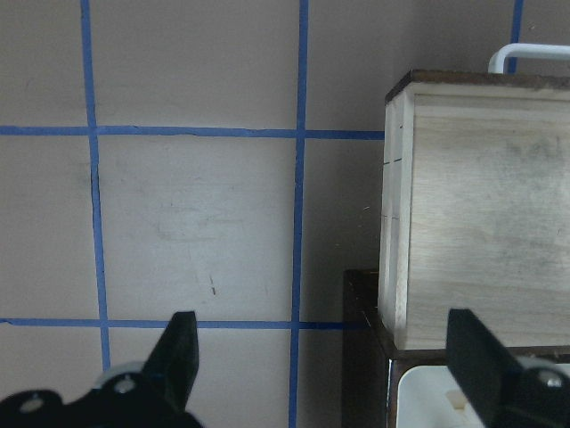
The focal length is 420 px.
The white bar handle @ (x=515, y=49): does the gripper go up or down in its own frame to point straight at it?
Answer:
up
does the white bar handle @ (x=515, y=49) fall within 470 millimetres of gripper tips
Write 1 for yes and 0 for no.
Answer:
1
